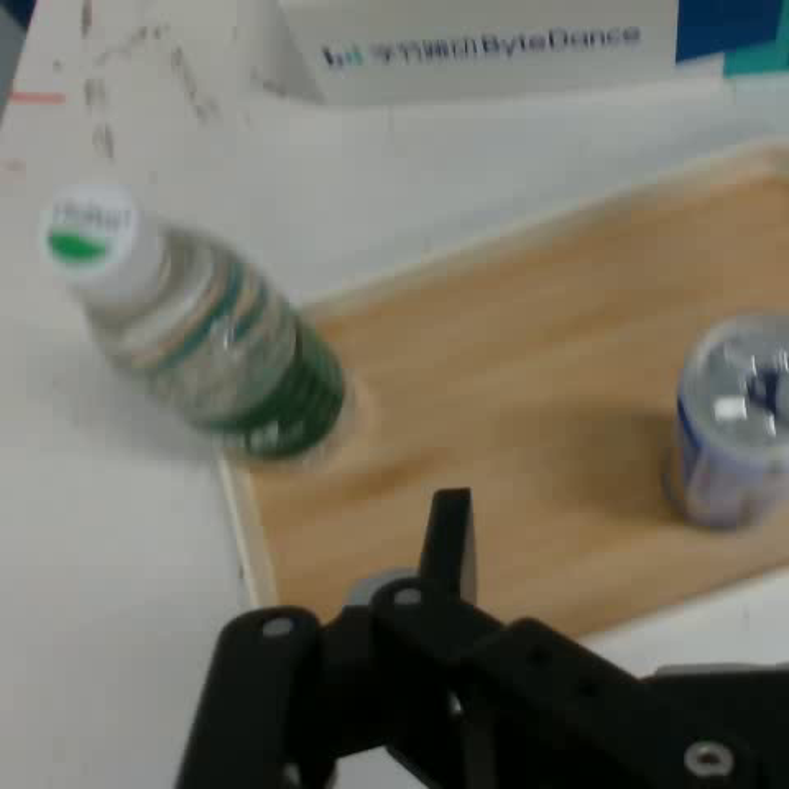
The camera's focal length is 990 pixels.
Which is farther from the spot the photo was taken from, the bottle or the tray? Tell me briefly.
The tray is the farther one.

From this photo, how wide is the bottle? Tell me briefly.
Maybe 54 mm.

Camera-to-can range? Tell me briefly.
I'd say 316 mm.

